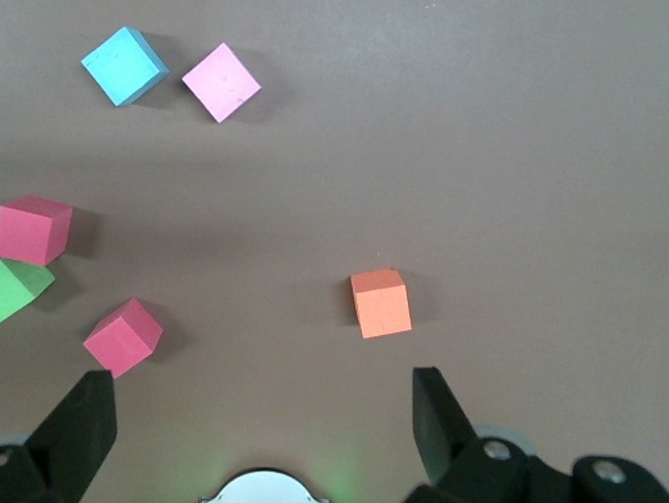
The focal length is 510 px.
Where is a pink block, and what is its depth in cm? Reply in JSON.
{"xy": [221, 82], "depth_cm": 54.4}
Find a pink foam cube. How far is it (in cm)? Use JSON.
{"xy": [127, 335], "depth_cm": 59.8}
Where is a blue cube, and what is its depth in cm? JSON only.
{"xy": [125, 66], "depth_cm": 53.5}
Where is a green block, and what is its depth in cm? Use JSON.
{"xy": [8, 285], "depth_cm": 57.6}
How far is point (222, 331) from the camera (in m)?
0.67
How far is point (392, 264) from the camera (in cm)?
65.2
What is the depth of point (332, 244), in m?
0.65
